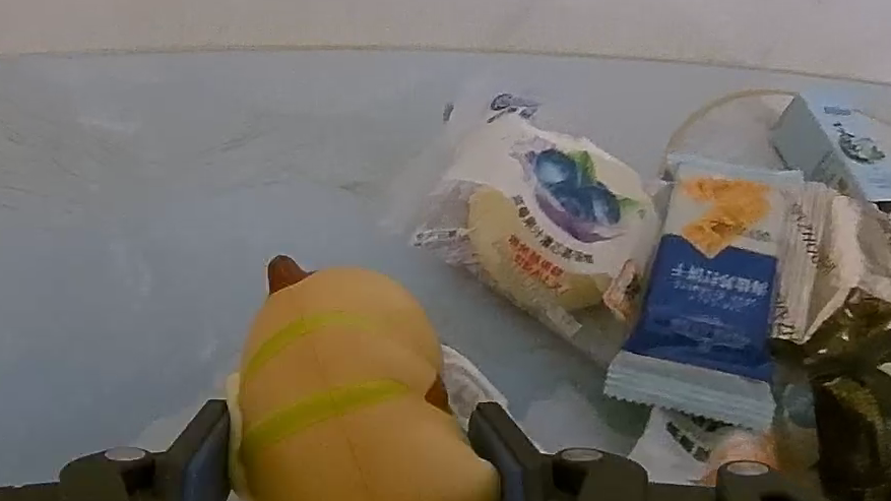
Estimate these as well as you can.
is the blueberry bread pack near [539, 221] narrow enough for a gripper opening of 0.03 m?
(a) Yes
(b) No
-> b
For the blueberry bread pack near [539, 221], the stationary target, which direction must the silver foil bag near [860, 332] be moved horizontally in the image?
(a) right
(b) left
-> b
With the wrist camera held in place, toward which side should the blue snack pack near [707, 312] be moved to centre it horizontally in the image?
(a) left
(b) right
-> a
